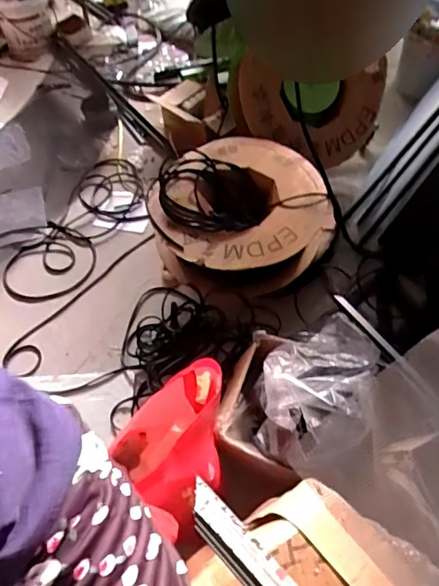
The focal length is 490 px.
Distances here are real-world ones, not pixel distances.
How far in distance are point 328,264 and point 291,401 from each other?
0.578 m

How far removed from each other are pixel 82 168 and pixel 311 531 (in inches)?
60.97

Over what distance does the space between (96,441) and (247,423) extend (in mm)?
990

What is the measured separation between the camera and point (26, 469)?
23.9 cm

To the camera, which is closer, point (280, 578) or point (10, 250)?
point (280, 578)

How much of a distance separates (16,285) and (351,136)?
3.907ft

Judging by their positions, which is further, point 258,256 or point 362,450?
point 258,256

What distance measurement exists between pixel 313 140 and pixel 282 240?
50.1cm

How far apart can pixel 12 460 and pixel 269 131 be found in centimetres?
152.7

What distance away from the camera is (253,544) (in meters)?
0.515

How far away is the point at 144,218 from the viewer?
5.671 feet

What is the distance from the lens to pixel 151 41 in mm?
2417

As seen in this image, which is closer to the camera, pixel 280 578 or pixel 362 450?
pixel 280 578

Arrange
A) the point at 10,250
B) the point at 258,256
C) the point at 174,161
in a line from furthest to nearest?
the point at 10,250
the point at 174,161
the point at 258,256

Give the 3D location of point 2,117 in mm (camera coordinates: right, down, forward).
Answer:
(-939, -760, 2143)

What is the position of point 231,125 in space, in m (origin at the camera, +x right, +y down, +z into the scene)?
(0.045, -0.605, 1.768)

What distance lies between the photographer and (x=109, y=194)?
1.838 metres

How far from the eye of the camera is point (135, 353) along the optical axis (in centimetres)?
140.6

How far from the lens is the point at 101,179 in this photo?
1.878 meters

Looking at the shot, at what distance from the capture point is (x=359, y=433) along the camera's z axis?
0.978 m

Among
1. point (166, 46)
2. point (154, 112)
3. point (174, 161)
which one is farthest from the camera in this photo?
point (166, 46)

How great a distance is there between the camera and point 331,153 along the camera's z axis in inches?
64.10

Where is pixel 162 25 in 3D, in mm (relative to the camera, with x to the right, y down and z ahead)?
(-289, -1369, 2499)
